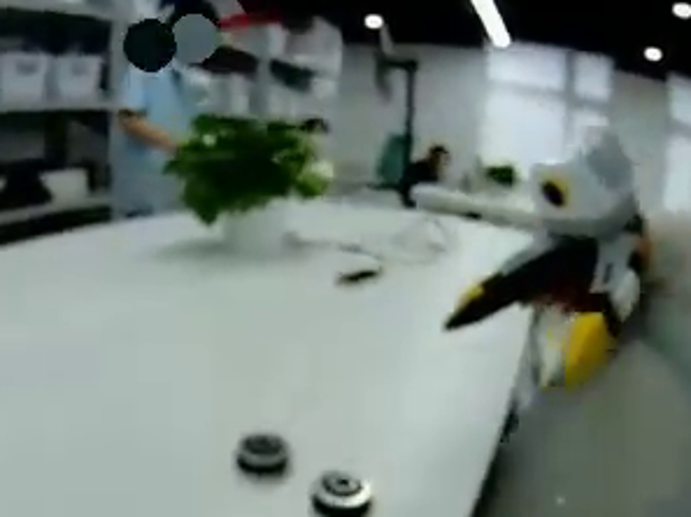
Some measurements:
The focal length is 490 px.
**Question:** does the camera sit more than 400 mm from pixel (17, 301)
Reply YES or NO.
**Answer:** YES

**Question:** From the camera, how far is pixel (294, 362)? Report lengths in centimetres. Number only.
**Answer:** 58

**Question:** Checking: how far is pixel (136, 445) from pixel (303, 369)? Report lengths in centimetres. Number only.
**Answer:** 24

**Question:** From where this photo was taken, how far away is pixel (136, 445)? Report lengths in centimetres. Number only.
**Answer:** 36

